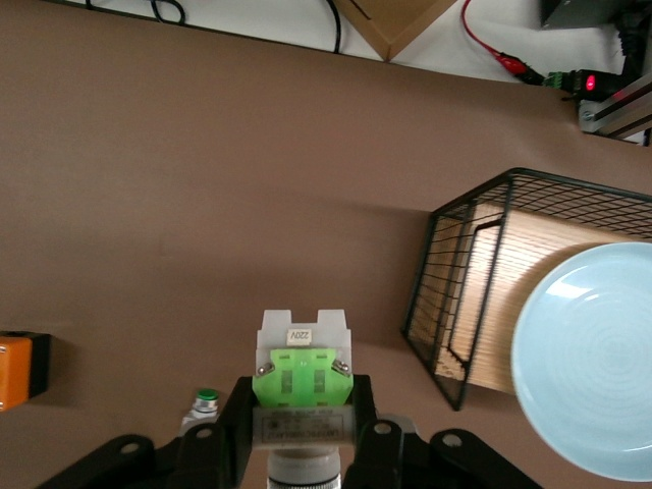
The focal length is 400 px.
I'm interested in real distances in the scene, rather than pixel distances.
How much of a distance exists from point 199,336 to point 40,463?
10.56 inches

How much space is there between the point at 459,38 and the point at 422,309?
347mm

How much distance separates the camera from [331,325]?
0.531 ft

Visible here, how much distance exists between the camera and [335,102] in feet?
1.631

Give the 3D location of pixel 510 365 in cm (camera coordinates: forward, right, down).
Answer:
(32.6, 15.1, 9.7)

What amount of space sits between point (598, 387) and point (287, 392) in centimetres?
30.3

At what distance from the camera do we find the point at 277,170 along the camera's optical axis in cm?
50.0

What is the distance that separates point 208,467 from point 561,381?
32.3 cm

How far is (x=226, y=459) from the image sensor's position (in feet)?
0.367

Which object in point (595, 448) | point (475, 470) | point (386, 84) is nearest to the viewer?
point (475, 470)

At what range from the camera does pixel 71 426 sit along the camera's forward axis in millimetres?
509

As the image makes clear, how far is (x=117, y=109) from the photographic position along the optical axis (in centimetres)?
51.0

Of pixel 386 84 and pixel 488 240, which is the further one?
pixel 386 84

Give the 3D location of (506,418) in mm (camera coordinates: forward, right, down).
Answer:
(487, 221, 210)

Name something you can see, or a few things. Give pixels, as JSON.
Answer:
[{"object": "tray", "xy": [480, 276]}]

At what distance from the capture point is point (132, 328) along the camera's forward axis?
1.663 ft

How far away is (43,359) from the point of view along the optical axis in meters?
0.500

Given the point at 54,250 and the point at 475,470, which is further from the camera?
the point at 54,250
